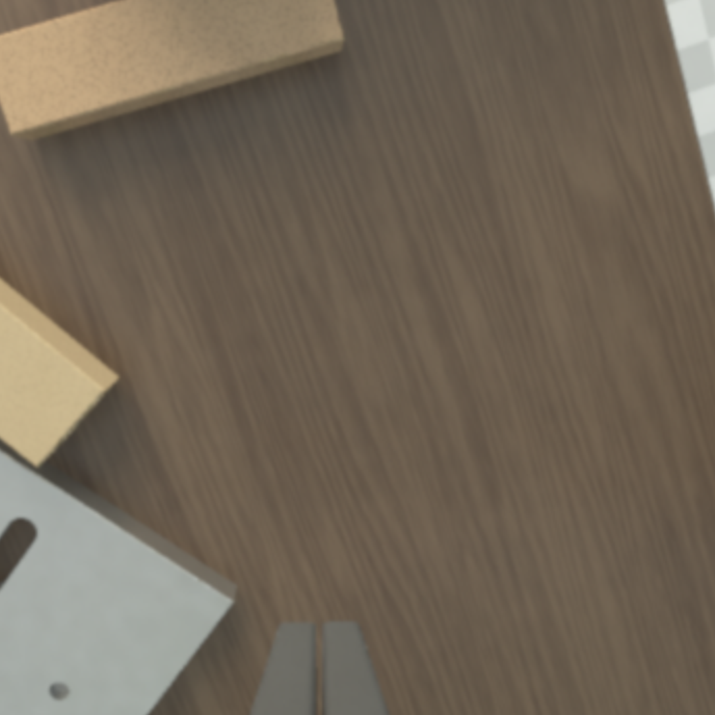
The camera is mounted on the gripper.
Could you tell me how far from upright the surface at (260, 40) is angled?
90 degrees
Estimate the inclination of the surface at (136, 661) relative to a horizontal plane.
0 degrees
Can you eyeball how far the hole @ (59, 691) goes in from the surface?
0.5 centimetres
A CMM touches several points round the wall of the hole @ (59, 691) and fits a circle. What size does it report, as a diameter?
0.8 centimetres
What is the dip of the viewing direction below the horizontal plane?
77 degrees
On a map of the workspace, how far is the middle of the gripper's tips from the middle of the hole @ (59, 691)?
15.3 centimetres
